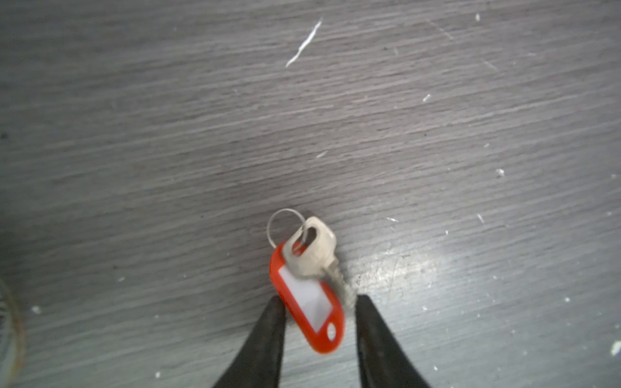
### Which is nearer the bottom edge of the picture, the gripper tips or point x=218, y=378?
Point x=218, y=378 is nearer the bottom of the picture than the gripper tips.

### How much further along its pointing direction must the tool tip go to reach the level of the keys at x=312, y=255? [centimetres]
Still 1.2 centimetres.

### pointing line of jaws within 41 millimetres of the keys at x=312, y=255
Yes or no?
yes

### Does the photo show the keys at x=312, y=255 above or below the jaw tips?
The keys at x=312, y=255 appears above the jaw tips in the photo.

